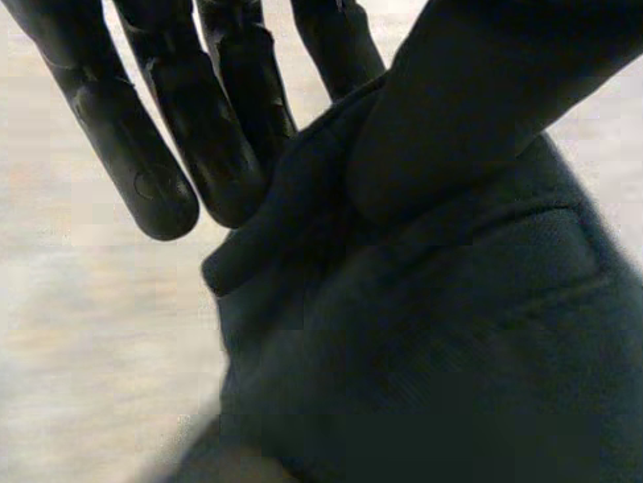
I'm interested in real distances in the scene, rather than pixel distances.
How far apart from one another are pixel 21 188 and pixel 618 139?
762 millimetres

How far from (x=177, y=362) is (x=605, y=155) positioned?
23.89 inches

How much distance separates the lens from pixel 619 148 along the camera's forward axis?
699 mm

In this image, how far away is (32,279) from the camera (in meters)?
0.581

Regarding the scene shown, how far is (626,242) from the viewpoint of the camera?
0.682m

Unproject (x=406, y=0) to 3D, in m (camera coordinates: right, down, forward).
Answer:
(0.112, -0.321, 0.683)

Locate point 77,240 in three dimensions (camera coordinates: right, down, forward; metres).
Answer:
(-0.284, -0.001, 0.592)

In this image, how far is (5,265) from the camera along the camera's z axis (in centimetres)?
58.0

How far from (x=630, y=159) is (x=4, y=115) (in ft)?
2.621

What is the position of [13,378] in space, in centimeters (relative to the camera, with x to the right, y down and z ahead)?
(-34.2, 15.2, 56.5)

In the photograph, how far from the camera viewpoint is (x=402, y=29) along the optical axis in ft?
2.224

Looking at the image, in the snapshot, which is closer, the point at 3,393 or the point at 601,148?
the point at 3,393

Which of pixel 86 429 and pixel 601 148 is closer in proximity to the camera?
pixel 86 429

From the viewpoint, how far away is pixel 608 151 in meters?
0.696

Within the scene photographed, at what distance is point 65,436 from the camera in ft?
1.847

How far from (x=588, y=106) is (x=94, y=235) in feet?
2.155

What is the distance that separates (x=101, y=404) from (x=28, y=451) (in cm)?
9.0

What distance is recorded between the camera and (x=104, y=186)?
604mm

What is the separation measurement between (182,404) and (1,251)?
0.273 m

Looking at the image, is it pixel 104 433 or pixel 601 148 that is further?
pixel 601 148

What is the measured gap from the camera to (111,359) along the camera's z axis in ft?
1.903
